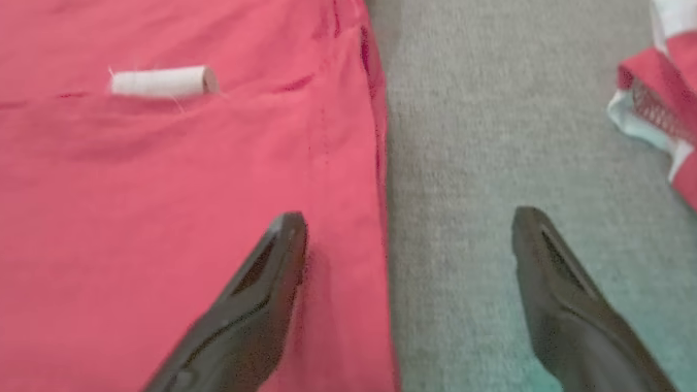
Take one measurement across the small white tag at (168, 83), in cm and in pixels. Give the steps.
True size ≈ 3.1 cm
Edges: (109, 87), (215, 80)
Apparent size = √((215 - 109)² + (87 - 80)²) = 106 px
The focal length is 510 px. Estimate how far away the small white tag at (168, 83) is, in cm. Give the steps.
Distance = focal length · true size / apparent size = 510 · 3.1 / 106 = 14.9 cm
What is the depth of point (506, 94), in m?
0.16
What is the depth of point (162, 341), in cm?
10.5
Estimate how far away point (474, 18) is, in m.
0.19
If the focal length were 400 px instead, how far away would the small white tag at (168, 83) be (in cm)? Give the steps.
Distance = focal length · true size / apparent size = 400 · 3.1 / 106 = 11.7 cm
